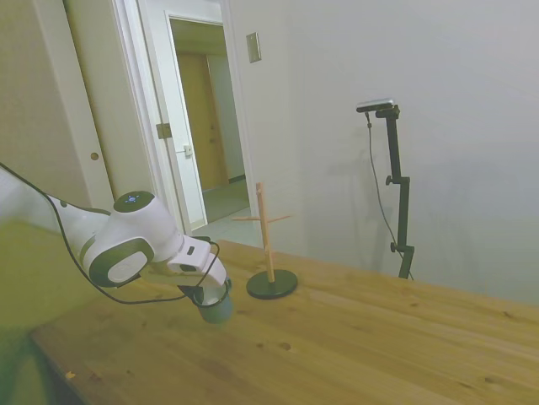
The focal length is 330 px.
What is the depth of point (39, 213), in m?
0.557
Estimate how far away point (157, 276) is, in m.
0.745
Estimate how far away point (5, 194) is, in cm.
42.4
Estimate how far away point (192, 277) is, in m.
0.716
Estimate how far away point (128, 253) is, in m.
0.572
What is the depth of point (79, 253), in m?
0.594
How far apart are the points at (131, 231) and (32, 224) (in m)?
0.161
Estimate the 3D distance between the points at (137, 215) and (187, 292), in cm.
28.4
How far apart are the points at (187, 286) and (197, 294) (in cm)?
3.6
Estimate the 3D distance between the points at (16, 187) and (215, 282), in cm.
39.3
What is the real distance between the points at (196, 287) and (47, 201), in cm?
35.7
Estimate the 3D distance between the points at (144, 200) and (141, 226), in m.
0.047
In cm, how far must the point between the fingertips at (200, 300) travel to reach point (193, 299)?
2.9
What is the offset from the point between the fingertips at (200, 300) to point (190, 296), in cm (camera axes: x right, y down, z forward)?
-1.6, -1.9, -3.1
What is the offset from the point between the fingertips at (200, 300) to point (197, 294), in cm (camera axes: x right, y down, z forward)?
0.3, -2.7, -4.3
